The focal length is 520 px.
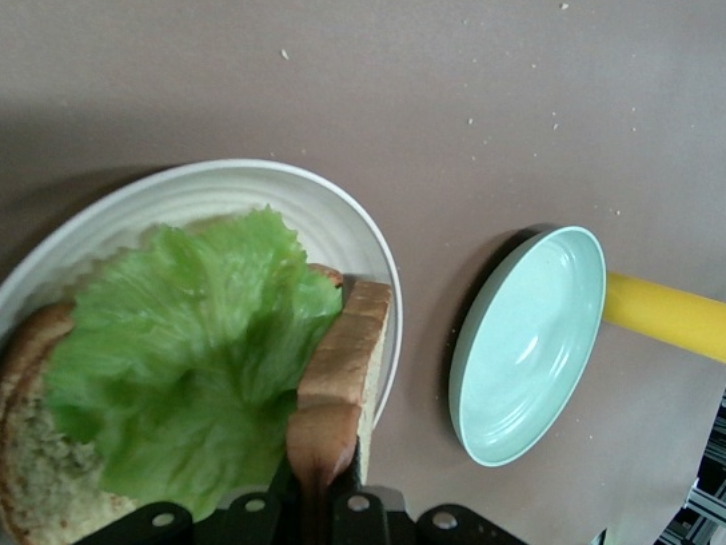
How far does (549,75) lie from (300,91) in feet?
0.686

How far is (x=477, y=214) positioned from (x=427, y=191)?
0.185ft

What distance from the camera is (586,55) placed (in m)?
0.381

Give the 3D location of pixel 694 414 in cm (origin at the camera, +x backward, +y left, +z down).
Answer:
(-107.5, -68.6, 29.4)

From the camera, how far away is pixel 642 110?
1.554 feet

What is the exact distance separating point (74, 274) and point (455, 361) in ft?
0.840

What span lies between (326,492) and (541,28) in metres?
0.322

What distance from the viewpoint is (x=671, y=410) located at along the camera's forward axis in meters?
0.923

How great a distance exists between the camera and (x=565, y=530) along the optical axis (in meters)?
0.700

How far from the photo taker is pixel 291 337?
203 millimetres

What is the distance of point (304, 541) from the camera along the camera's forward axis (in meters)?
0.129

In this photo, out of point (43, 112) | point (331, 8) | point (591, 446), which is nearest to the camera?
point (43, 112)

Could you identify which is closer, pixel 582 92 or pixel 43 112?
pixel 43 112

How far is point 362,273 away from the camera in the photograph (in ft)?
0.896

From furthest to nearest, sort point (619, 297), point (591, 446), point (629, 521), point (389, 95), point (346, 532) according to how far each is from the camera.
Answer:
point (629, 521), point (591, 446), point (619, 297), point (389, 95), point (346, 532)

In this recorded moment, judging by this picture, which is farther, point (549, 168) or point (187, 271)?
point (549, 168)

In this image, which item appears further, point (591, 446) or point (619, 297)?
point (591, 446)

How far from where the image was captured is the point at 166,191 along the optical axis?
0.191m

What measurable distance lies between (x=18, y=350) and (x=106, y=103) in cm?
8.9

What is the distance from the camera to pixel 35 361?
0.557 ft

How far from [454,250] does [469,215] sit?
25mm

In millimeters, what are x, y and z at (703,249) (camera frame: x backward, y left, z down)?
(-751, -494, -34)

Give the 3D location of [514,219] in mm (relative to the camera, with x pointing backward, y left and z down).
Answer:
(-382, -111, -39)
